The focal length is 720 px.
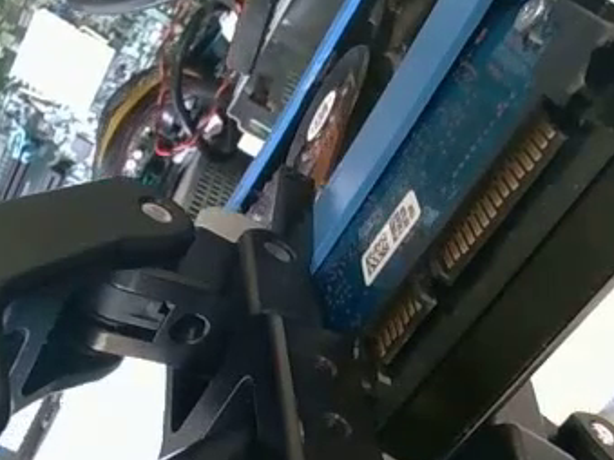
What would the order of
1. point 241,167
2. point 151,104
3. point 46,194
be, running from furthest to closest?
point 241,167 → point 151,104 → point 46,194

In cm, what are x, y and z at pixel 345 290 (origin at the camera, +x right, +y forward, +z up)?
(0.6, 11.8, -1.0)

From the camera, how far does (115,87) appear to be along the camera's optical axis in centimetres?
40.8

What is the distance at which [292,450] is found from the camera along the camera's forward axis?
0.07 meters

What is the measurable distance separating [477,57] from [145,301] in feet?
0.20

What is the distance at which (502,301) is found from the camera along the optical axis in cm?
9.5

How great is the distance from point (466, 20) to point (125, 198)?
0.193 feet

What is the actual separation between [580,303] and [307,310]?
0.04 m

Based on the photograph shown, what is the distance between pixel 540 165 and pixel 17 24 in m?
0.37

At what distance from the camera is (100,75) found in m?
0.40

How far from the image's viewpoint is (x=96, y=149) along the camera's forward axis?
364 mm

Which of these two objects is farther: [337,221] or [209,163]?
[209,163]

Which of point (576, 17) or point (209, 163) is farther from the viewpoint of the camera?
point (209, 163)

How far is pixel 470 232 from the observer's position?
9.9 cm

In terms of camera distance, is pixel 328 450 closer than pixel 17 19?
Yes

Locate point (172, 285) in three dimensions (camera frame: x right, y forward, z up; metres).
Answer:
(-0.019, 0.104, -0.008)

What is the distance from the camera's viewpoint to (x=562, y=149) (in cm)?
9.0

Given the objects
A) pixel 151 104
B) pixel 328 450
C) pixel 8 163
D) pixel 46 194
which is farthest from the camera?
pixel 8 163

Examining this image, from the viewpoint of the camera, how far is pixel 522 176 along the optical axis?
94mm

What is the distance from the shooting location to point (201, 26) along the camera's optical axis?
14.05 inches

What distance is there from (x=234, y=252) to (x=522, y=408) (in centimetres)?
5.3

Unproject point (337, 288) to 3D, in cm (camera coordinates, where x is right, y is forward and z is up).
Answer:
(0.5, 12.0, -1.0)
